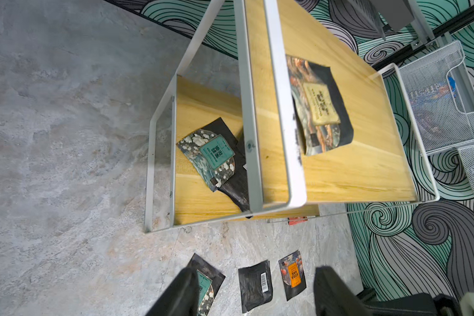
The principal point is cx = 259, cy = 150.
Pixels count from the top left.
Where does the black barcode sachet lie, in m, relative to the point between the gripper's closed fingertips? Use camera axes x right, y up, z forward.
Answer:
(-0.002, -0.217, 0.379)
